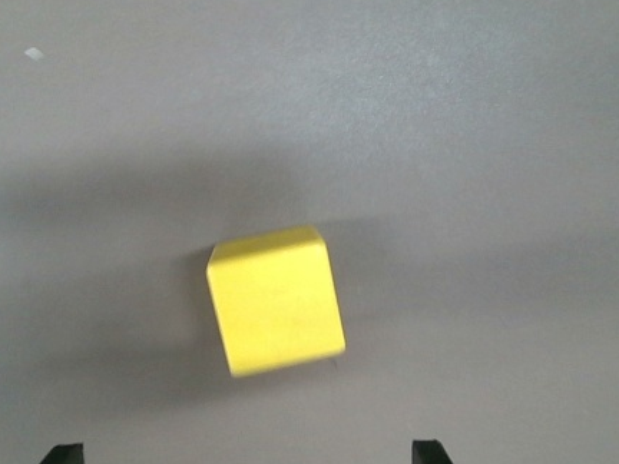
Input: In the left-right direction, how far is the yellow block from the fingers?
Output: For the yellow block: 0.7 cm to the right.
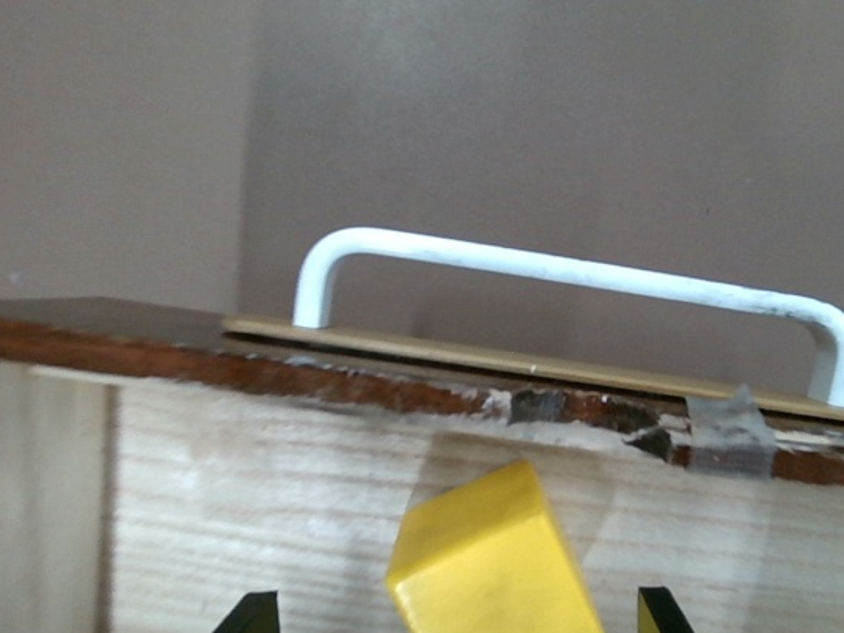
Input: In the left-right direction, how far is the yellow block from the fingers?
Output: For the yellow block: 0.9 cm to the right.
